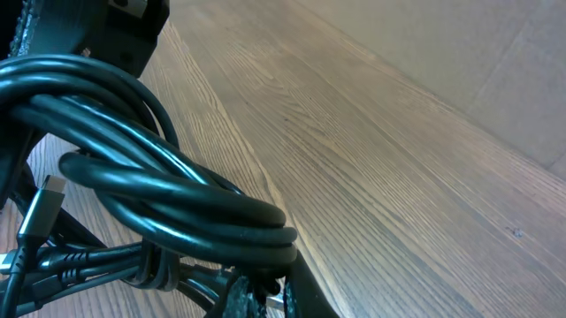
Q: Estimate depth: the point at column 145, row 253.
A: Its depth is about 0.120 m.
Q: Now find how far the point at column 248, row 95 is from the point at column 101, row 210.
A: Close to 0.305 m.
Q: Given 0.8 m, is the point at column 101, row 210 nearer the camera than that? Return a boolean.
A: true
